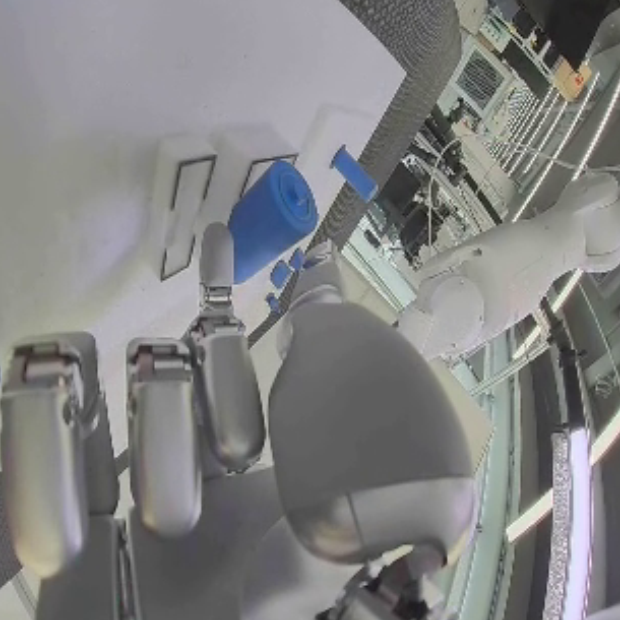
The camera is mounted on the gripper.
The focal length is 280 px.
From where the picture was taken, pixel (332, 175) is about 0.269 meters away.
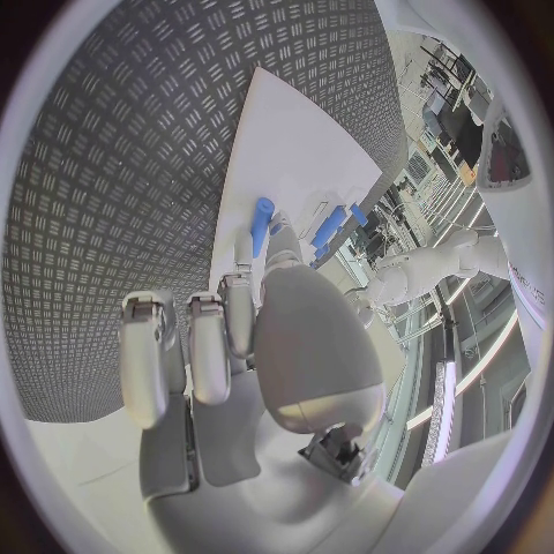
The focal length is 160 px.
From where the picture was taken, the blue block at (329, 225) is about 0.206 meters away.
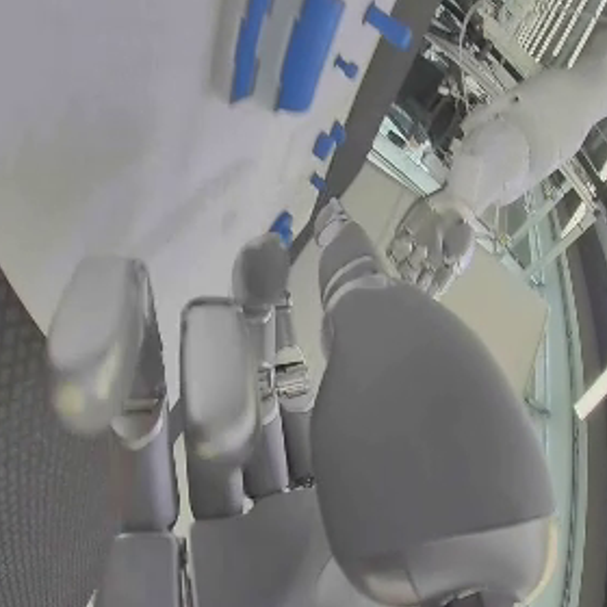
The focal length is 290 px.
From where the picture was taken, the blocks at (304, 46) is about 0.137 meters away.
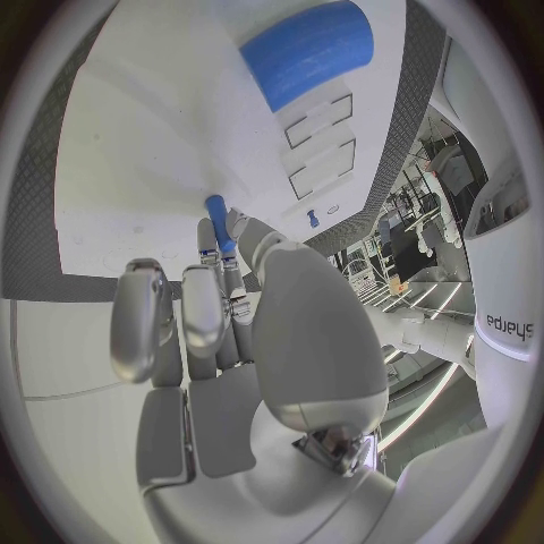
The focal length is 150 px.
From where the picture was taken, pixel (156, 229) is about 0.133 meters away.
